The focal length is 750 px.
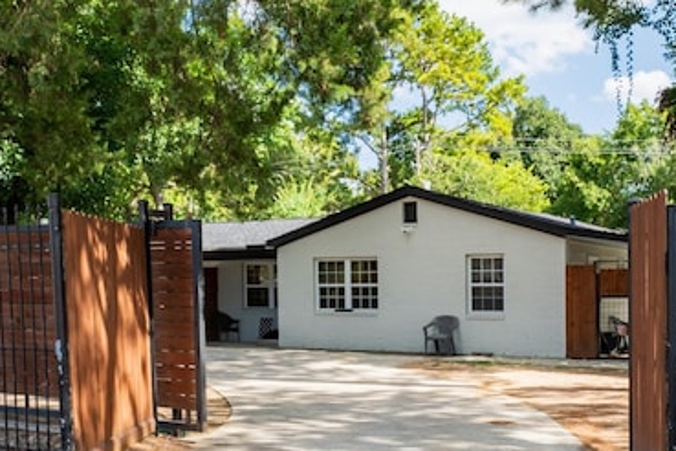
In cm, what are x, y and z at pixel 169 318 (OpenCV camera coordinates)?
(-181, 99, 794)

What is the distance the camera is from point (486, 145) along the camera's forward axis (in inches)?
1541

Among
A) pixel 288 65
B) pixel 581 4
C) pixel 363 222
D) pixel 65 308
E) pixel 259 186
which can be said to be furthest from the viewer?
pixel 363 222

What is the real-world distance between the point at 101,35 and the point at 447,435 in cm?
941

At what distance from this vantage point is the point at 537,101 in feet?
206

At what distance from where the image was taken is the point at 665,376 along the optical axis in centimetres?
503

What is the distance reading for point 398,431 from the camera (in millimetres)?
8304

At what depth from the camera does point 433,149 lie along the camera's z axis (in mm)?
37508

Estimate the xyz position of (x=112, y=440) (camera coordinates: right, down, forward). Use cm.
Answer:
(-208, 199, 679)

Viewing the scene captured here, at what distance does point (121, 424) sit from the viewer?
7.05 metres

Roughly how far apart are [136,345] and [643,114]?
42.9 metres

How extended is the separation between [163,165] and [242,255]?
360 inches

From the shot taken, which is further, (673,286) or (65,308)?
(65,308)

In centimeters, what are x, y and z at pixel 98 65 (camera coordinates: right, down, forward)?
(-422, -282, 1307)

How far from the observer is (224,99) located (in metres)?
9.86

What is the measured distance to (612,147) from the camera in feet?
143

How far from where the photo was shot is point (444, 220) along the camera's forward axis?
1689cm

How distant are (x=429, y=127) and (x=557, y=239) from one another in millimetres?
21928

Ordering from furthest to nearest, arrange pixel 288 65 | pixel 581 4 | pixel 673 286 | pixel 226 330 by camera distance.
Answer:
pixel 226 330
pixel 581 4
pixel 288 65
pixel 673 286

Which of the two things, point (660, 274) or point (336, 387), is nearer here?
point (660, 274)

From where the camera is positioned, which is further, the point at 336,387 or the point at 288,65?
the point at 336,387

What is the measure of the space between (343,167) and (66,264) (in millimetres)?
34800

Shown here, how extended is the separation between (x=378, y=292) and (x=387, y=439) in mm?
9698
